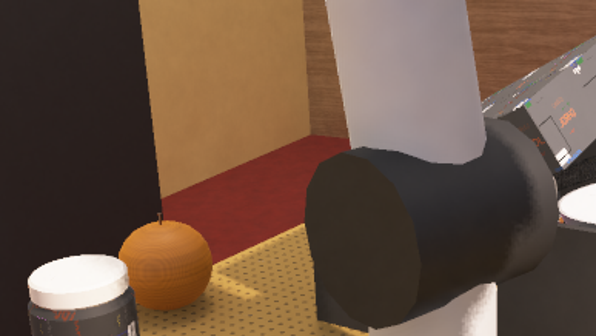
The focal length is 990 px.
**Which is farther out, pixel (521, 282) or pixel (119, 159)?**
pixel (119, 159)

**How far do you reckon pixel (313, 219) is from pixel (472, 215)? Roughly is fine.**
0.10 m

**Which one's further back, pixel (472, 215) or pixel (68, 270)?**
pixel (68, 270)

